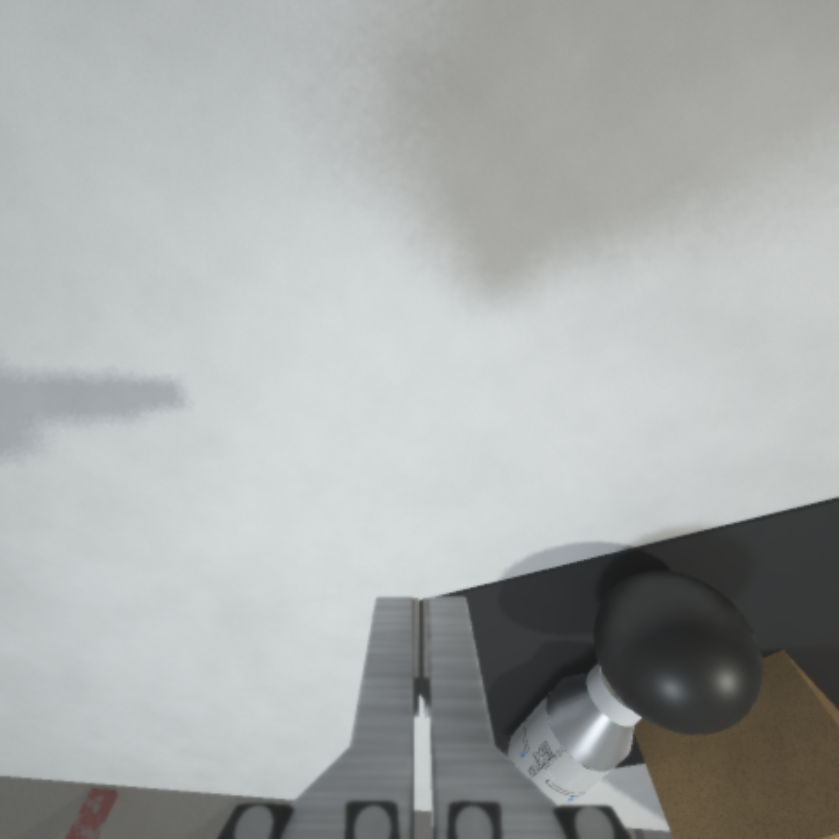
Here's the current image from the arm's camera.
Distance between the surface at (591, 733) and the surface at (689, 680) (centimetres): 8.7
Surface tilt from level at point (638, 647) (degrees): 66
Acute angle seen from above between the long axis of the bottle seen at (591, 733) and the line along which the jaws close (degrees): 69
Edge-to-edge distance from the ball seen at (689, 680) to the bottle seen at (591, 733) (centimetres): 1.2
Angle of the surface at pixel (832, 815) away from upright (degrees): 0
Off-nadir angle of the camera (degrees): 29
